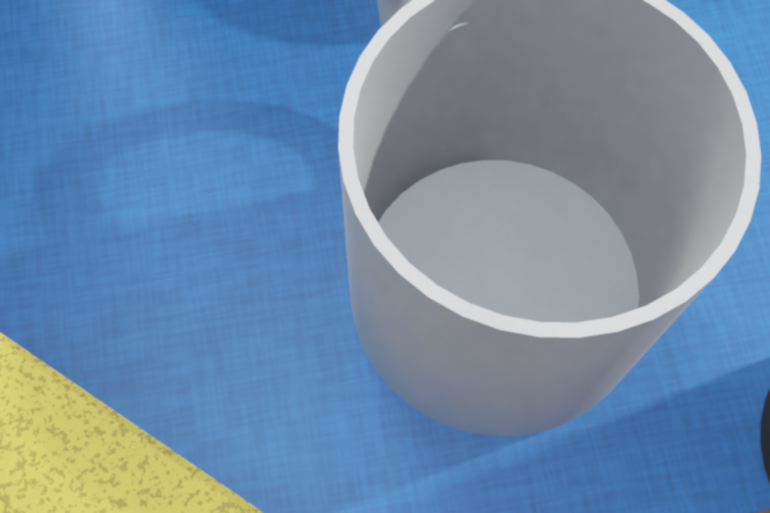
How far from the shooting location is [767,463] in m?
0.272

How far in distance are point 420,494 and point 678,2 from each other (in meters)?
0.184

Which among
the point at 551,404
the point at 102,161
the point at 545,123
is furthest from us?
the point at 102,161

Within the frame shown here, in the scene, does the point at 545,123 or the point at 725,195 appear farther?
the point at 545,123

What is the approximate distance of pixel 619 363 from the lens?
22.7cm

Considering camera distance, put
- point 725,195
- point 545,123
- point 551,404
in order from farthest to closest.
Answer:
point 545,123 > point 551,404 > point 725,195

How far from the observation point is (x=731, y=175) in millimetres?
215

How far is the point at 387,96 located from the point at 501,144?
0.069 metres

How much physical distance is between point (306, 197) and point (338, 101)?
0.035 metres

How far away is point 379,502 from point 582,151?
11.4 cm

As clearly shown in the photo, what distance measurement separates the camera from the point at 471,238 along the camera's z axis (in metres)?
0.299

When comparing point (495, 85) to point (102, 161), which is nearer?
point (495, 85)

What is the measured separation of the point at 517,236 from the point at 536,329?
0.356 feet

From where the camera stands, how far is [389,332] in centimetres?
23.9

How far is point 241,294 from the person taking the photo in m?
0.296

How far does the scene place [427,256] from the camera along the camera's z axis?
0.973 feet

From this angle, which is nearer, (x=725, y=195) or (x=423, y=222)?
(x=725, y=195)

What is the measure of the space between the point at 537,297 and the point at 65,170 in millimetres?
150

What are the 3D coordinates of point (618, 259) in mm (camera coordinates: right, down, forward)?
(69, 1, 297)

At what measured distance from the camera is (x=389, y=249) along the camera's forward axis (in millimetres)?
199

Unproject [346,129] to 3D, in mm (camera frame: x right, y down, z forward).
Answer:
(-8, -26, 209)

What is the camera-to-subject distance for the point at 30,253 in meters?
0.300

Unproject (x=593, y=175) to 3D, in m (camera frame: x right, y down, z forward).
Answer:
(0.061, -0.024, 0.293)
